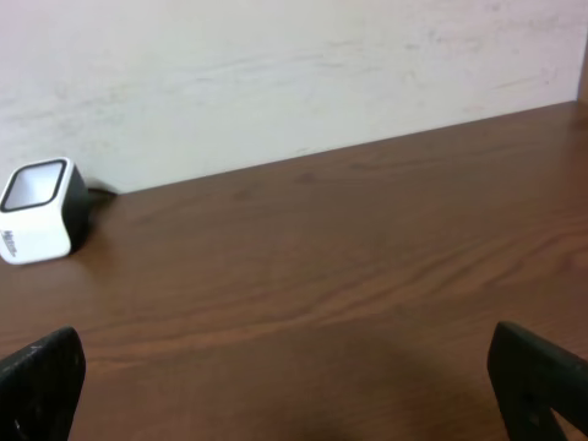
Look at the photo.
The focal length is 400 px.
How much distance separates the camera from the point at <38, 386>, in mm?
75
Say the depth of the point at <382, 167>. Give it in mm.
545
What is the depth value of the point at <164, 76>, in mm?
523
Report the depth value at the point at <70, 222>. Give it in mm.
464
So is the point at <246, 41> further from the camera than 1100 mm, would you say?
Nope
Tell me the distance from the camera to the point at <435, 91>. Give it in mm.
592
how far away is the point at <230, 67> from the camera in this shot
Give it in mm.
530
